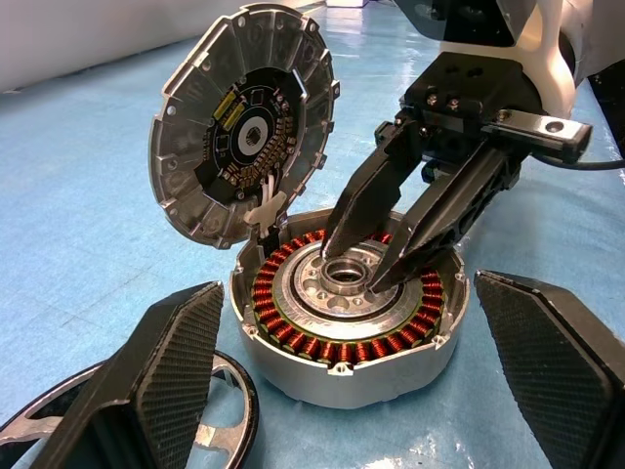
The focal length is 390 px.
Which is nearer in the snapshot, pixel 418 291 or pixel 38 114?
pixel 418 291

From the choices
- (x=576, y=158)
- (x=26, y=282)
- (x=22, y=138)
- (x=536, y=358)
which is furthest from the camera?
(x=22, y=138)

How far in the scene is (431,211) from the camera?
0.476 ft

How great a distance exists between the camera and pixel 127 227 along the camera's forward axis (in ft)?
0.762

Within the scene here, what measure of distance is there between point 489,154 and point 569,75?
0.153ft

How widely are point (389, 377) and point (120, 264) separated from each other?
0.509 ft

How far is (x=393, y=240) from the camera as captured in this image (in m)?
0.149

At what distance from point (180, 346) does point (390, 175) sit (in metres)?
0.124

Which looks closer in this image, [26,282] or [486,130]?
[486,130]

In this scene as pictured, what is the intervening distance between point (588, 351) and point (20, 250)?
0.261 m

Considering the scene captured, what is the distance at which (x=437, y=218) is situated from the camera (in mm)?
145

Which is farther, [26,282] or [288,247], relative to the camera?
[26,282]

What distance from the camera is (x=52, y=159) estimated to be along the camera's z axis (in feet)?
1.015

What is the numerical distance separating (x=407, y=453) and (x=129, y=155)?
11.54 inches

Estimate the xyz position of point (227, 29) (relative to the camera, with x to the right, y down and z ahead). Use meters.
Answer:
(-0.025, -0.059, 0.108)

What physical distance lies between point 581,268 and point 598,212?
2.32 inches

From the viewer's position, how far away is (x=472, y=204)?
146mm

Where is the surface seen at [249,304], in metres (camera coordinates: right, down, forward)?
(-0.026, 0.026, 0.154)

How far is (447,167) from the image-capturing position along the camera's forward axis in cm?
17.1

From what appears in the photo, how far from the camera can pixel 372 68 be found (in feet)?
1.634

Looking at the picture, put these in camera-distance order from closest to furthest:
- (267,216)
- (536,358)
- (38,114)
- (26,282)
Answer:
(536,358), (267,216), (26,282), (38,114)

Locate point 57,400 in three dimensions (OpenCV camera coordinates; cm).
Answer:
(-8.7, 5.4, 12.9)

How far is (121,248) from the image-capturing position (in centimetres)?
21.6
